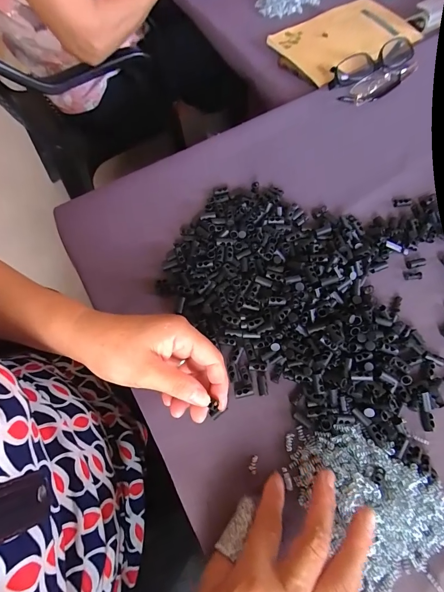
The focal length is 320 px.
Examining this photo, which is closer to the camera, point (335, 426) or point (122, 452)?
point (335, 426)

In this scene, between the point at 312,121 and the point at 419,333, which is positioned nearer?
the point at 419,333

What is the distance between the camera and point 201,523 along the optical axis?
10.42 inches

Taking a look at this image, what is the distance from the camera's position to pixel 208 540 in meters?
0.256

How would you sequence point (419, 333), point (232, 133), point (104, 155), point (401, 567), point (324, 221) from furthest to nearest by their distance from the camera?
1. point (104, 155)
2. point (232, 133)
3. point (324, 221)
4. point (419, 333)
5. point (401, 567)

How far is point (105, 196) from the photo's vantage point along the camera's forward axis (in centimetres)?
38.8

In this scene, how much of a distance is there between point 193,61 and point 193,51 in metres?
0.018

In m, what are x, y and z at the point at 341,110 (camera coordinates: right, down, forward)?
(0.164, -0.255, 0.436)

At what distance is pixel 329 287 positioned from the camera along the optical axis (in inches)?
12.85

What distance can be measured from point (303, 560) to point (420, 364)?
0.203 m

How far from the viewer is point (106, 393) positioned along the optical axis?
375 mm

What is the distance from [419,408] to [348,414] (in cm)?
7.0

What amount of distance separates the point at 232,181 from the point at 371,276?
8.28 inches

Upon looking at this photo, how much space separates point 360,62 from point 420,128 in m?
0.128

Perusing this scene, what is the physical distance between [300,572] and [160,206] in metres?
0.358

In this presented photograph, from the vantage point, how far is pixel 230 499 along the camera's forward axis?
0.892ft

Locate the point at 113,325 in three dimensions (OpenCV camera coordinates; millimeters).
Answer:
(-87, 24, 250)

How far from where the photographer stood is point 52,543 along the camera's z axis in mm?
199

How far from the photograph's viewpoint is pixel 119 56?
1.841 ft

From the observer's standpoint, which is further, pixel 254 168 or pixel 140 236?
pixel 254 168

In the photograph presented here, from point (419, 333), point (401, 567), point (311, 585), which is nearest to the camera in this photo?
point (311, 585)

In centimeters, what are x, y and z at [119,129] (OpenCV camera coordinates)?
(-23.3, -37.6, 70.9)

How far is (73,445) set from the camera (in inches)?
10.67
